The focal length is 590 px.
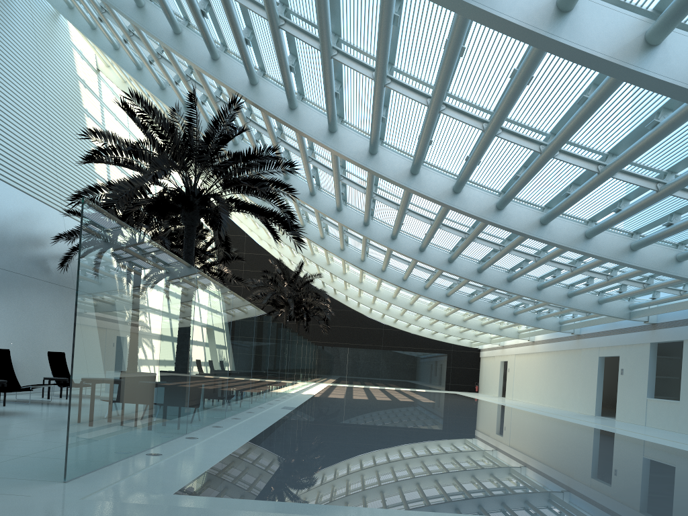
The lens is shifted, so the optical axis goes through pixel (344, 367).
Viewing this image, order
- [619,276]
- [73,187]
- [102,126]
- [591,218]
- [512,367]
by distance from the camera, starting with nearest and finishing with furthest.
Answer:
[591,218] < [619,276] < [73,187] < [102,126] < [512,367]

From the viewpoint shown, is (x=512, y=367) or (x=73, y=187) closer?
(x=73, y=187)

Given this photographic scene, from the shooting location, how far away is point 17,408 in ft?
37.9

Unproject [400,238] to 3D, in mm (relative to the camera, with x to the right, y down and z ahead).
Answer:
(1743, -4003, 18203)

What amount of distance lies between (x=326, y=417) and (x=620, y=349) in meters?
11.8

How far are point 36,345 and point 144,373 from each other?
10.9 meters

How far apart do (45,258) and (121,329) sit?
43.2ft

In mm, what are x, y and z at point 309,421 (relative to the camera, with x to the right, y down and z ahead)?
(-784, 1237, 13271)

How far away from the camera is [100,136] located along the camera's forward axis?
12.0 m

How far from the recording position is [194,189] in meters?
12.4

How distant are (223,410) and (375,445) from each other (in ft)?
12.0

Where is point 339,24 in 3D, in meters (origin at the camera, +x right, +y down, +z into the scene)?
(-0.07, -5.19, 8.87)

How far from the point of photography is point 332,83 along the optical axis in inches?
397

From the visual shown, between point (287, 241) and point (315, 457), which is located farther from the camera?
point (287, 241)

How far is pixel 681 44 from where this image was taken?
5930mm

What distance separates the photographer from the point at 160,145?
1119 centimetres

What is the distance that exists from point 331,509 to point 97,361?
9.23 feet

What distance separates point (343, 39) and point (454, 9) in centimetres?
352

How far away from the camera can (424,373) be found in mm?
41670

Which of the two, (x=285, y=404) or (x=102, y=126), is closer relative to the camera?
(x=285, y=404)

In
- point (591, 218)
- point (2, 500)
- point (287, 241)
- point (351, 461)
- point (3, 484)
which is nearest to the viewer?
point (2, 500)

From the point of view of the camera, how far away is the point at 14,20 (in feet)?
59.0

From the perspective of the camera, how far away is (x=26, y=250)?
16.6 m
